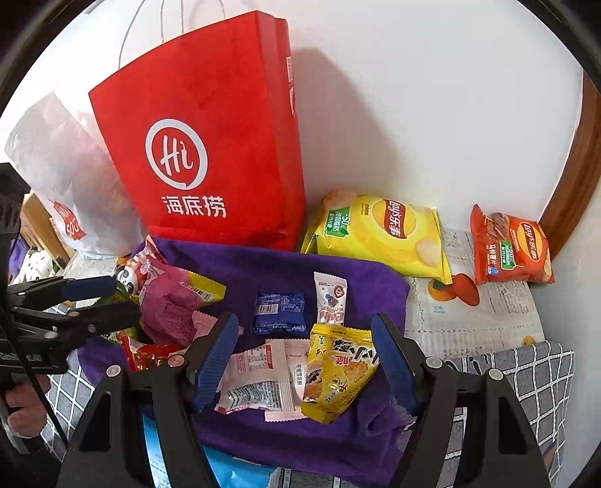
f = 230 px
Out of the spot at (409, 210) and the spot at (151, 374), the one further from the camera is the spot at (409, 210).
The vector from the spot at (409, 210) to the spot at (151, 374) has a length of 311 millimeters.
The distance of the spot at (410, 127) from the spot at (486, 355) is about 282 millimeters.
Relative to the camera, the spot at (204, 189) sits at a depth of 218 millimeters.
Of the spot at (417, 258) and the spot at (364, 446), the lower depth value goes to the spot at (364, 446).
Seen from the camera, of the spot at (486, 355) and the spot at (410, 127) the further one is the spot at (410, 127).
